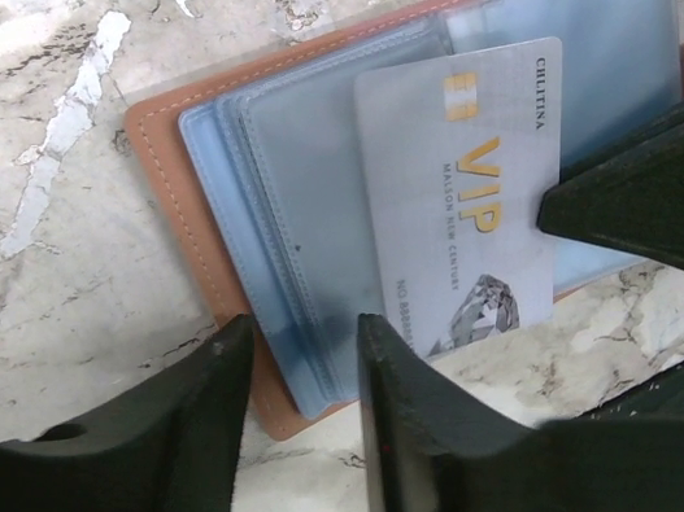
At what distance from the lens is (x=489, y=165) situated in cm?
15.2

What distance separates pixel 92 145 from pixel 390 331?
0.273ft

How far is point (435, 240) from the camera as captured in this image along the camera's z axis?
0.158 metres

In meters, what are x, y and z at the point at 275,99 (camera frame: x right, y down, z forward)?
(-0.016, -0.038, 0.135)

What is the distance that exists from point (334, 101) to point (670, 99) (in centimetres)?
10.4

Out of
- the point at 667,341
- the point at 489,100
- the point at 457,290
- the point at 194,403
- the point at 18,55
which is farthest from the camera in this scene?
the point at 667,341

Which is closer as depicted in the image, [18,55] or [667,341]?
[18,55]

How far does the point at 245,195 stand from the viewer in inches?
5.60

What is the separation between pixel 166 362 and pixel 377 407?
0.070 metres

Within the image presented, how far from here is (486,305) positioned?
171mm

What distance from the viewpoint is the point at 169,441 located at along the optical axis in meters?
0.075

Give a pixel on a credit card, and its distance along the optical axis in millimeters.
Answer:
[465,197], 155 millimeters

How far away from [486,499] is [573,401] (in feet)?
0.610

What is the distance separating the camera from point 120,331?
0.484 feet

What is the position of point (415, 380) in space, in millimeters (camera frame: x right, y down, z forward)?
(13, 21, 96)

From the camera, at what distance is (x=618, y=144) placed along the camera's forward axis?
0.493ft

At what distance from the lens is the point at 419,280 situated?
0.161 meters

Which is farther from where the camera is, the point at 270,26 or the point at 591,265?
the point at 591,265
